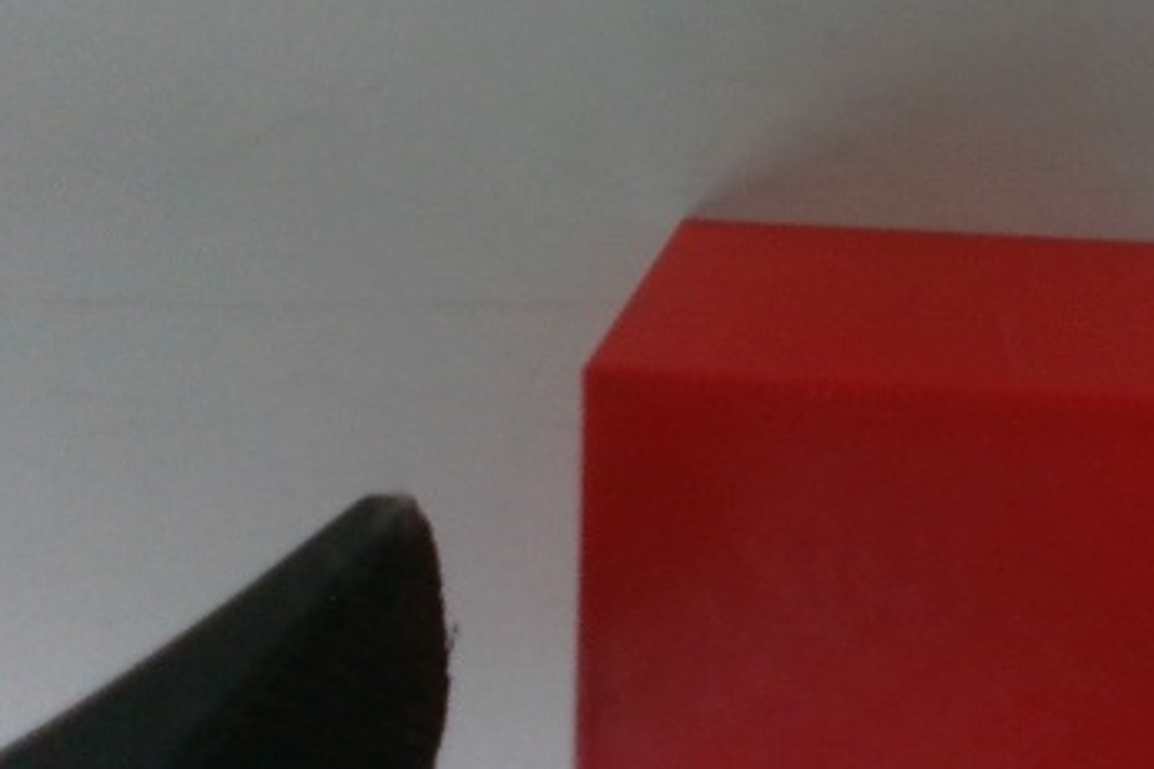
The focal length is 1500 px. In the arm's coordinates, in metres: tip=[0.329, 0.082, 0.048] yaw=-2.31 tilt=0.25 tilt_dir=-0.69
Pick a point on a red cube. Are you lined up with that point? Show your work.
Red cube: at (940, 429)
Where the gripper would land: (883, 620)
Error right in the picture ≈ 0.002 m
Error up in the picture ≈ 0.021 m
Picture right, in the arm's axes = (cos(yaw), sin(yaw)) = (cos(-2.31), sin(-2.31)) = (-0.674, -0.739)
Picture up, in the arm's axes = (-sin(yaw), cos(yaw)) = (0.739, -0.674)
Move = error right × picture right + error up × picture up = 0.002 × (-0.674, -0.739) + 0.021 × (0.739, -0.674) = (0.014, -0.016) m
New position = tip + move = (0.329, 0.082) + (0.014, -0.016) = (0.343, 0.066) m
Length of the move = √(0.014² + (-0.016)²) = 0.021 m
Lined up (within 0.02 m)? 0.021 ≥ 0.02, so no
